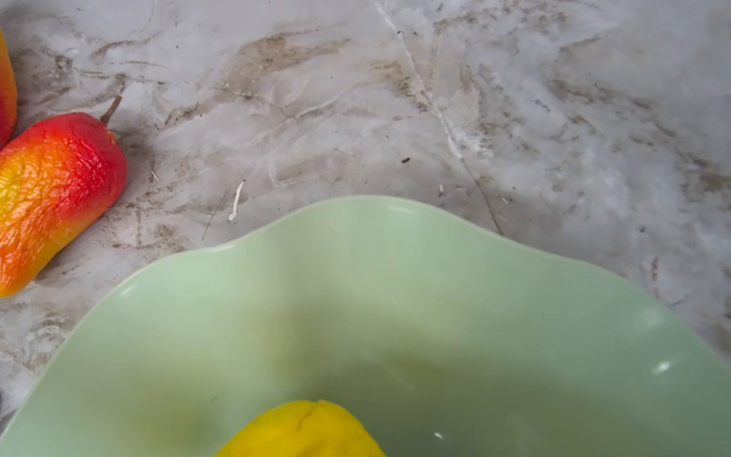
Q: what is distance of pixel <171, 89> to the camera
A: 18.8 cm
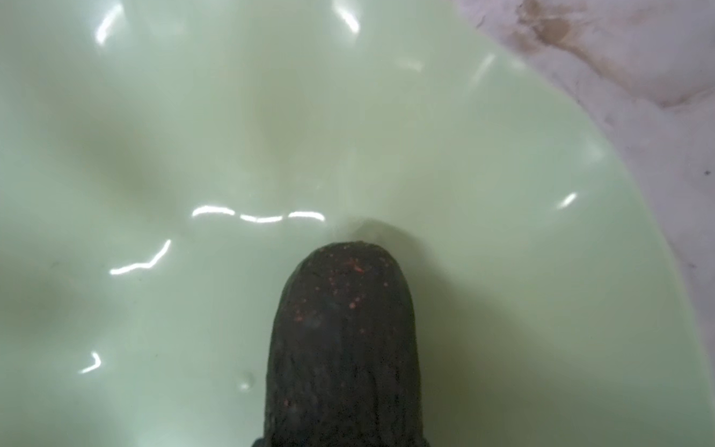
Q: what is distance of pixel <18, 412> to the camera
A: 10.3 cm
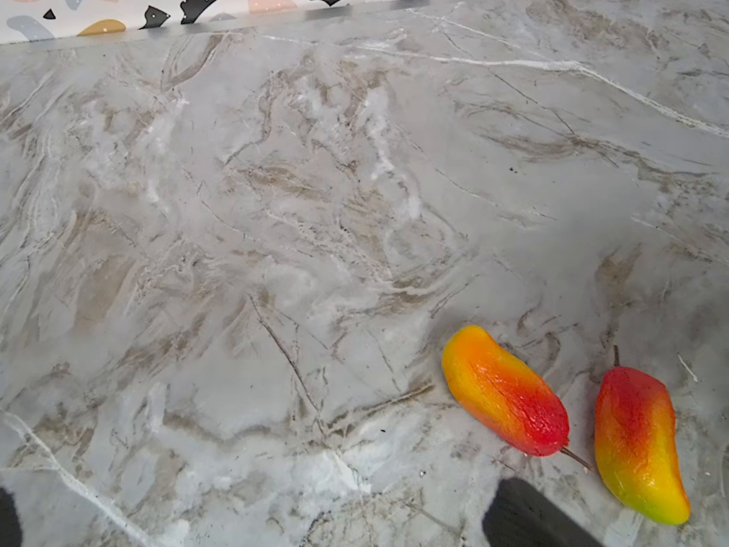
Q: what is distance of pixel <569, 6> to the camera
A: 57.6 cm
